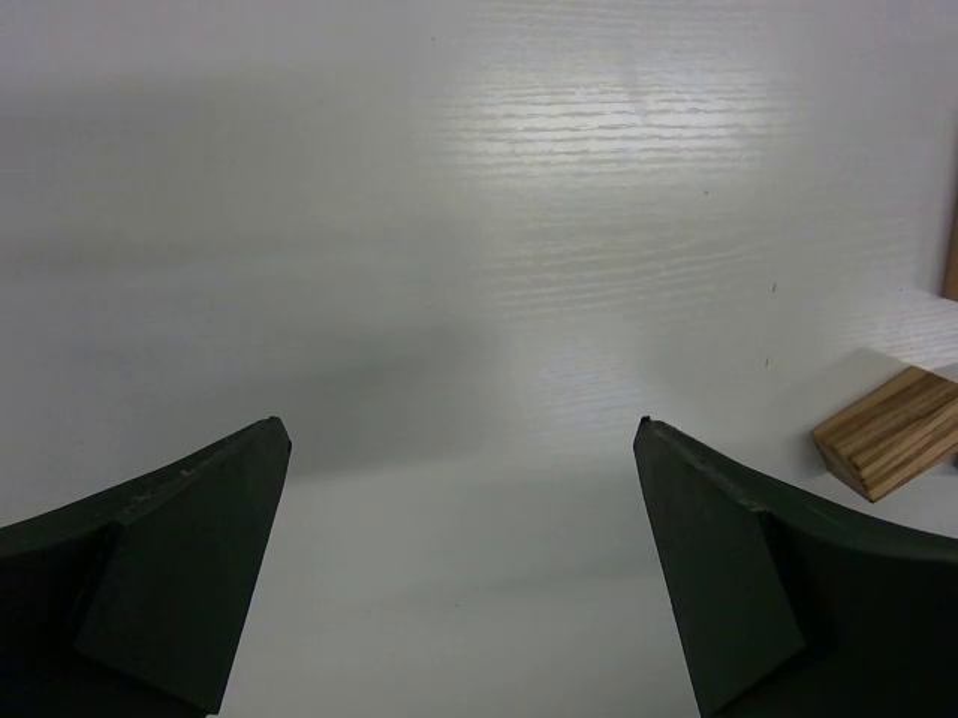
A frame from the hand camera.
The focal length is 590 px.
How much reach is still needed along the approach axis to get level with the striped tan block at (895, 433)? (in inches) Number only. 2
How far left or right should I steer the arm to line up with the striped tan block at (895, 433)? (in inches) 7 right
